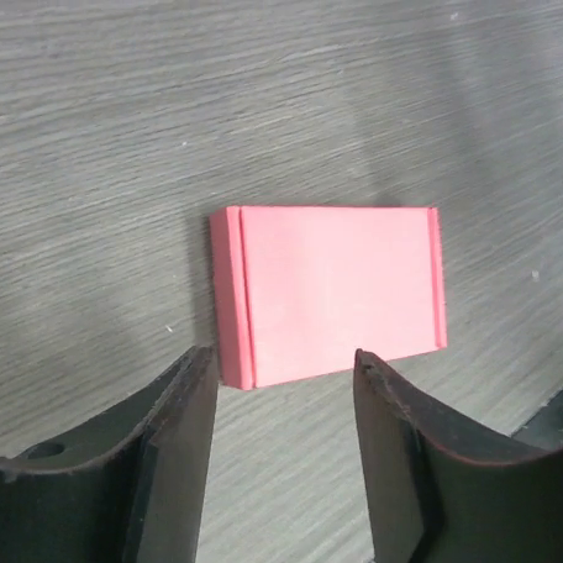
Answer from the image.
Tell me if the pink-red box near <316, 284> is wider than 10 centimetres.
No.

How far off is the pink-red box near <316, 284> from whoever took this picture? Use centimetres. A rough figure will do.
Looks like 23 centimetres.

